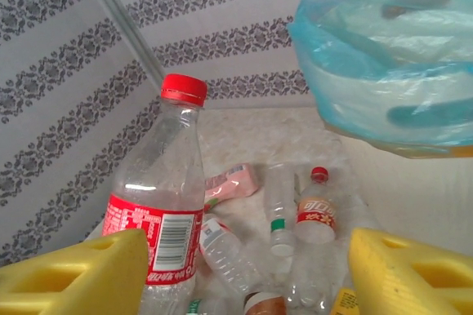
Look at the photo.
Would lifting the bottle at x=158, y=192 straight up in the picture leave it on the left side of the image?
[A] yes
[B] no
Answer: A
In the camera image, with column numbers increasing leftward, does the bottle at x=158, y=192 have a smaller or larger column number than the gripper?
[A] smaller
[B] larger
Answer: B
With y measured upward from the image's bottom edge, which of the bottle at x=158, y=192 or the red cap at x=179, y=86 comes first when sorting by y descending?
[A] the red cap
[B] the bottle
Answer: A
